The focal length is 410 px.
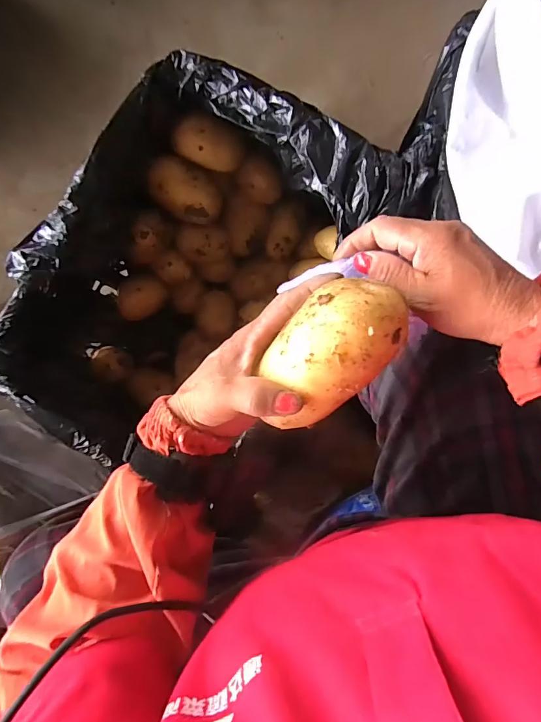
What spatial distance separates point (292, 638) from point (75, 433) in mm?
374

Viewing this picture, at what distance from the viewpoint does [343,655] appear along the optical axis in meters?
0.194

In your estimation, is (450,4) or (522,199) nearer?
(522,199)

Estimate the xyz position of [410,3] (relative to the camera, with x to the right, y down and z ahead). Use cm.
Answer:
(27.4, -70.1, 80.1)

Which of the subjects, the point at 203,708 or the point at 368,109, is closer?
the point at 203,708

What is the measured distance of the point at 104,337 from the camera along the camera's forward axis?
703 mm

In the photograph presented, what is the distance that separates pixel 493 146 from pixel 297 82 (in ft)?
1.709

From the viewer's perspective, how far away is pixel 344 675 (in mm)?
184

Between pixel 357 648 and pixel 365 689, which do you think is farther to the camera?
pixel 357 648

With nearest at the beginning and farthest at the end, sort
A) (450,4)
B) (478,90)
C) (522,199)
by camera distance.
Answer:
(522,199), (478,90), (450,4)

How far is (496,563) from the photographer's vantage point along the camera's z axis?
215 millimetres

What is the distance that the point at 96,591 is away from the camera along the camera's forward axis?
26.1 cm

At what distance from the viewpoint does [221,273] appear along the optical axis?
71.3cm

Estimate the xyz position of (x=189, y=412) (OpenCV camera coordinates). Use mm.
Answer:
(-55, 34, 271)

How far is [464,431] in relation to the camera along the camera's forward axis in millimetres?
340

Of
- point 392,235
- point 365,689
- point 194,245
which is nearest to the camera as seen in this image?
point 365,689

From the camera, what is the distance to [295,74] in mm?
808

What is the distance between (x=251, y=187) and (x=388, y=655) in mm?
593

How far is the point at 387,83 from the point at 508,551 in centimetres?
86.2

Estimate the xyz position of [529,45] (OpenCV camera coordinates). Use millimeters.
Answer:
(255, -311, 404)

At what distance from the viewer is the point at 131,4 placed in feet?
2.833

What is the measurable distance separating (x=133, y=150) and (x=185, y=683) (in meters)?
0.553

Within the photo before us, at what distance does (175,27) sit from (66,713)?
1.111m
